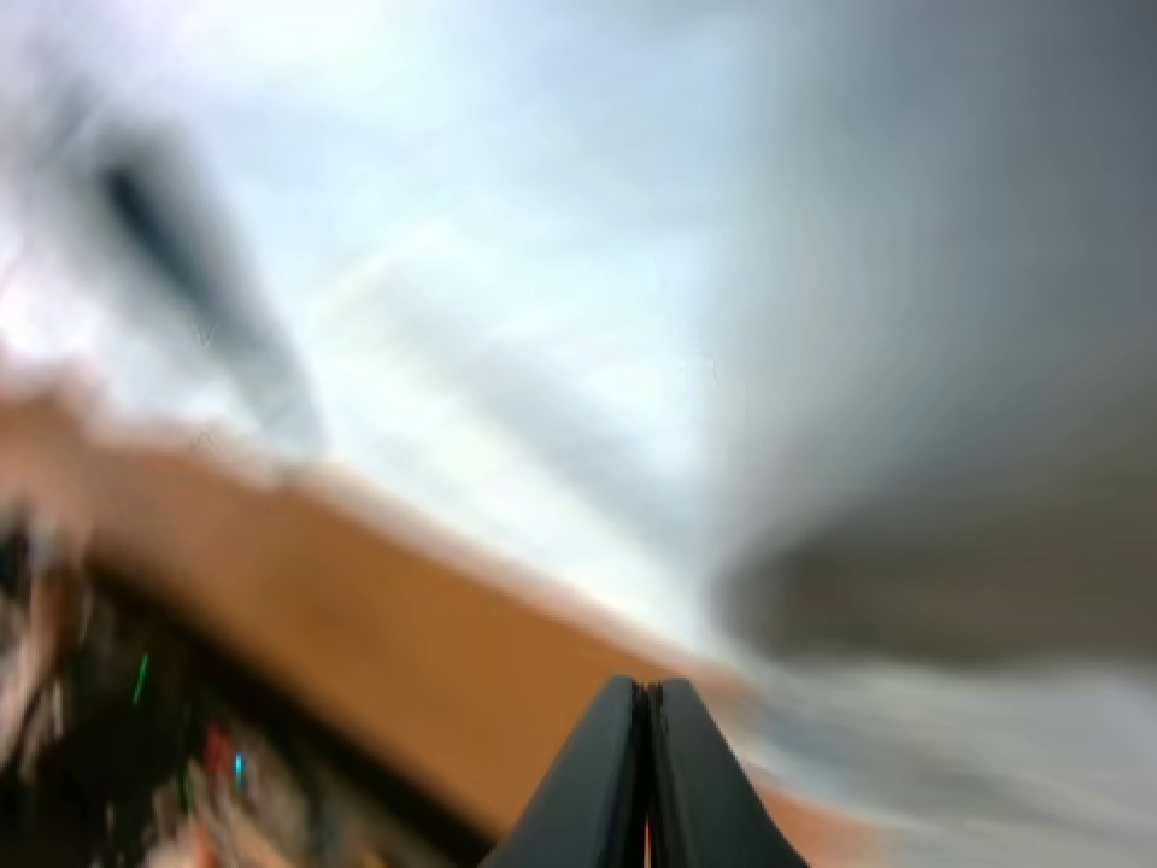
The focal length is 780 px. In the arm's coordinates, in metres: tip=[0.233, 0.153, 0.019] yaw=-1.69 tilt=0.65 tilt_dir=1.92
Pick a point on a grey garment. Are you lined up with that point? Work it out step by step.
Grey garment: pixel (1071, 432)
Where the gripper would land if lowered straight down: (760, 561)
Offset right in the picture ≈ 0.029 m
Offset up in the picture ≈ 0.040 m
Picture right, in the arm's axes = (cos(yaw), sin(yaw)) = (cos(-1.69), sin(-1.69)) = (-0.119, -0.993)
Picture up, in the arm's axes = (-sin(yaw), cos(yaw)) = (0.993, -0.119)
Move = offset right · picture right + offset up · picture up = 0.029 · (-0.119, -0.993) + 0.040 · (0.993, -0.119) = (0.036, -0.034) m
Target = tip + move = (0.233, 0.153) + (0.036, -0.034) = (0.269, 0.119) m
Distance to move = √(0.036² + (-0.034)²) = 0.050 m
Lined up (within 0.02 m)? 0.050 ≥ 0.02, so no
